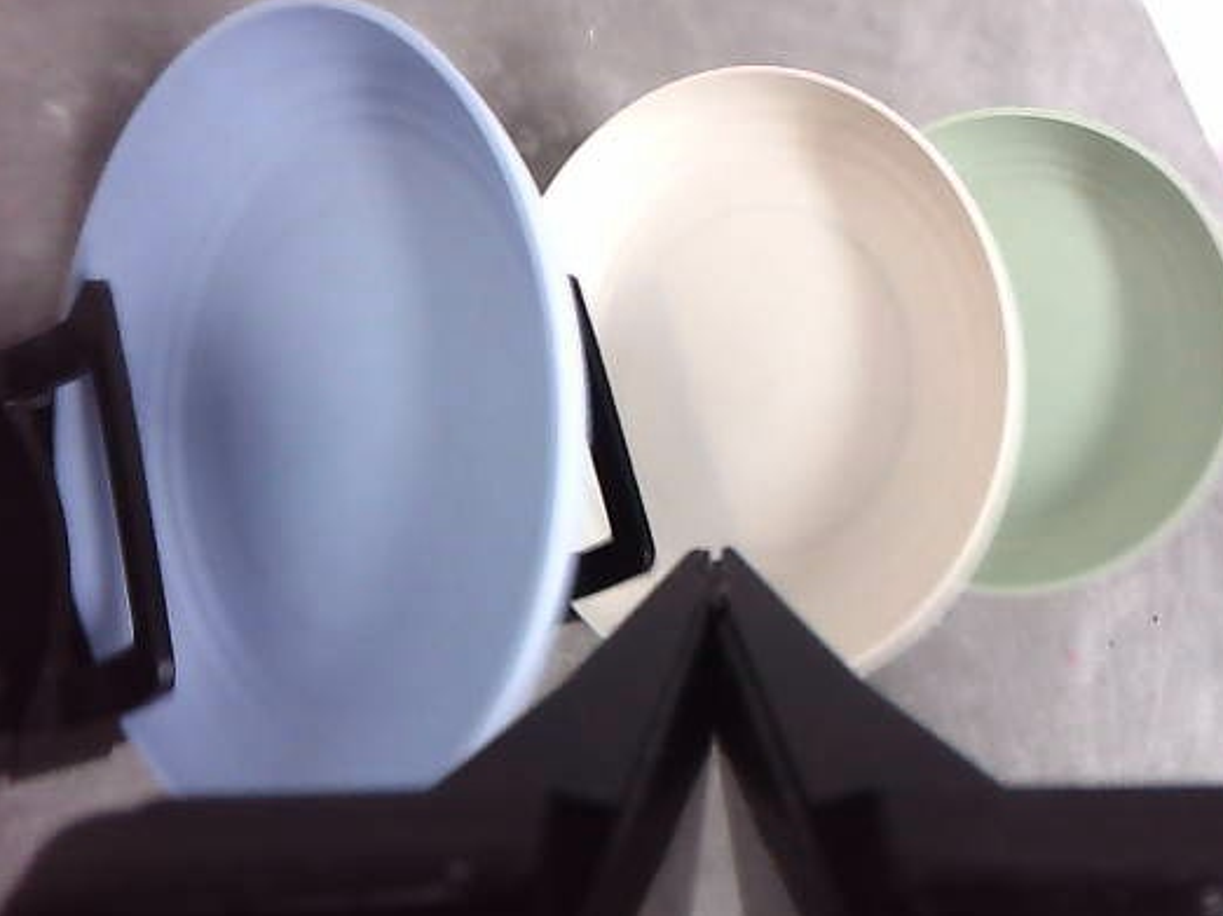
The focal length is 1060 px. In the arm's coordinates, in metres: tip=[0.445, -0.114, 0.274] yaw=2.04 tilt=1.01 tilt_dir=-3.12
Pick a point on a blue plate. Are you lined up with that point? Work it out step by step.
Blue plate: pixel (322, 394)
Where the gripper would land, going straight down: (208, 835)
Gap right in the picture: about -0.015 m (as if seen from straight overhead; perspective puts the point's pixel right of the landing spot)
Gap up in the picture: about 0.095 m
Picture right, in the arm's axes = (cos(yaw), sin(yaw)) = (cos(2.04), sin(2.04)) = (-0.452, 0.892)
Picture up, in the arm's axes = (-sin(yaw), cos(yaw)) = (-0.892, -0.452)
Move = gap right * picture right + gap up * picture up = -0.015 * (-0.452, 0.892) + 0.095 * (-0.892, -0.452) = (-0.078, -0.056) m
Target = tip + move = (0.445, -0.114) + (-0.078, -0.056) = (0.367, -0.170) m
Length of the move = sqrt((-0.078)^2 + (-0.056)^2) = 0.096 m
Lined up (within 0.02 m)? 0.096 >= 0.02, so no
